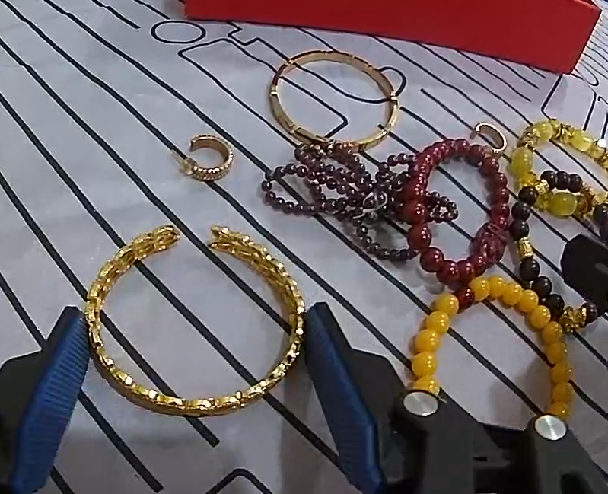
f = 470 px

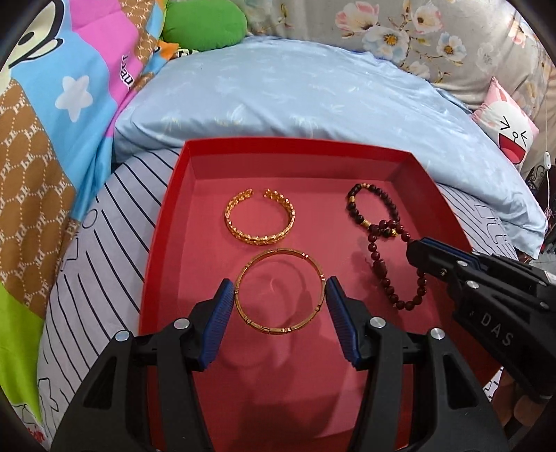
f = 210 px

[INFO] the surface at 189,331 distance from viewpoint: 7.1cm
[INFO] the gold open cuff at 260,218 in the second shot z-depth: 18.2cm
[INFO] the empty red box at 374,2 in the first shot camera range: 20.6cm
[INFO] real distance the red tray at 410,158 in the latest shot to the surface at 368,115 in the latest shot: 12.1cm
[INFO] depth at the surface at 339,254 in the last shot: 17.1cm
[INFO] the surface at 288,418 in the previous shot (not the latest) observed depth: 11.7cm
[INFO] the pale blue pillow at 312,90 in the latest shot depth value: 29.8cm
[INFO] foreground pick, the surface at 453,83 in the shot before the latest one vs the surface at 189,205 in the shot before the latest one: The surface at 189,205 in the shot before the latest one
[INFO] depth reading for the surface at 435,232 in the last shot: 17.1cm
